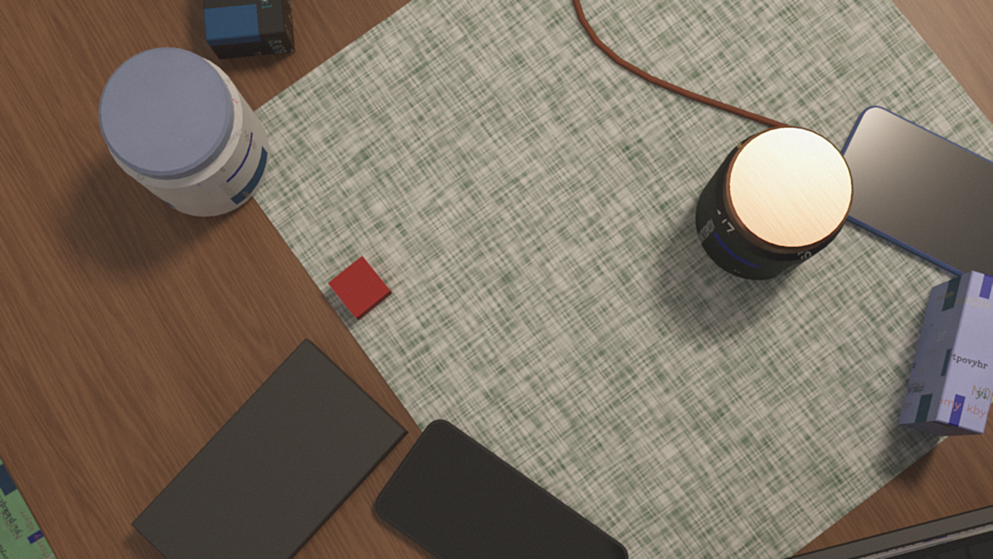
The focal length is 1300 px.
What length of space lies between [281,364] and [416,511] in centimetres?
11.8

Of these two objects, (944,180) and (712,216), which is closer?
(712,216)

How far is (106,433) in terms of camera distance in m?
0.787

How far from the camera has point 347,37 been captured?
0.821 meters

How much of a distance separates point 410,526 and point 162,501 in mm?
144

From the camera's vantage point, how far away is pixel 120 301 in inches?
31.44

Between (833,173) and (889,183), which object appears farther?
(889,183)

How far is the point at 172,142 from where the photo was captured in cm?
69.9

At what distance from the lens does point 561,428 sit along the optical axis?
785mm

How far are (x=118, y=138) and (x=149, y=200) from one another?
0.111 meters

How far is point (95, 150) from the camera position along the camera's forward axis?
812 millimetres

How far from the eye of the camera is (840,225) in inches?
27.53

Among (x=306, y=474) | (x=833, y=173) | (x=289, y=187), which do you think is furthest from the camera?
(x=289, y=187)

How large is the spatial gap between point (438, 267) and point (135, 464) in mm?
218

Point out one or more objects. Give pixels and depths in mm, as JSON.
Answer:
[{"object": "jar", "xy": [184, 131], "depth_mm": 700}, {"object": "block", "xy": [359, 288], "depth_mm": 783}]

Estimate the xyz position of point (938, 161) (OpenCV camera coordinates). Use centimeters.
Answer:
(27.1, -7.2, 79.8)

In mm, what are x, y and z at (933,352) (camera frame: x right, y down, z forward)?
(253, 42, 755)

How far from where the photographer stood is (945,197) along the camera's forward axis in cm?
79.5
